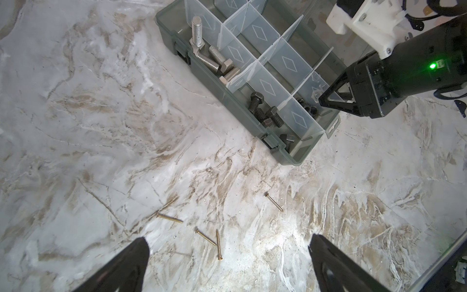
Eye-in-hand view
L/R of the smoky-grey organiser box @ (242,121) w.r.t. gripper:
right
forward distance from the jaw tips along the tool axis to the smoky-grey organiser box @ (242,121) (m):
0.207
